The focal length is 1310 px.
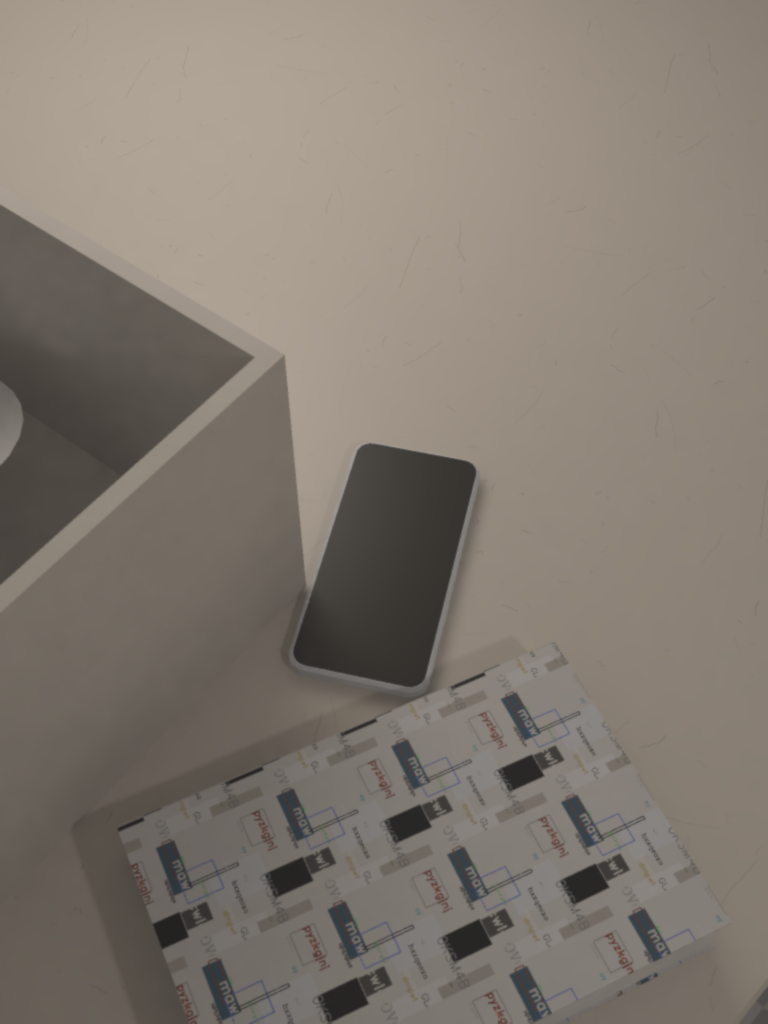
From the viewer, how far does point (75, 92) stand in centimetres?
88.9

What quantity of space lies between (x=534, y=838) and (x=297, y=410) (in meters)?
0.284

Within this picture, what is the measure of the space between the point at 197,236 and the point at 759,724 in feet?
1.445

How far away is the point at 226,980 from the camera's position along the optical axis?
51.3 centimetres

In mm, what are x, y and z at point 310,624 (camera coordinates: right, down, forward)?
(-36, 54, 635)

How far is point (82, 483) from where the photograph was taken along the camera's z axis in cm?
69.1

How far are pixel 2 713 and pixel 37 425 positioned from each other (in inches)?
10.42

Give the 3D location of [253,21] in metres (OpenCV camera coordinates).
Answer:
(-0.093, -0.350, 0.937)

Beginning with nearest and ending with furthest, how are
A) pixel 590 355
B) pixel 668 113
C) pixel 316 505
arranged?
pixel 316 505 → pixel 590 355 → pixel 668 113

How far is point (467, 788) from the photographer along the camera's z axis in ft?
1.837

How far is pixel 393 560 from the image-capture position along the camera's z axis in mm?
656

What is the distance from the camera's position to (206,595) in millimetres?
572

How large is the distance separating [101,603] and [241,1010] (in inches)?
6.55

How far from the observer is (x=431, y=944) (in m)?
0.521

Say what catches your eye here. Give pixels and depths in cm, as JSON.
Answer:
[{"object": "phone", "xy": [386, 570], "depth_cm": 65.3}]

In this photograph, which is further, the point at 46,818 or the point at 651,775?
the point at 651,775

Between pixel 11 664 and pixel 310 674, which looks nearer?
pixel 11 664

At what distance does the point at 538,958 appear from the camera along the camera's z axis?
1.699ft
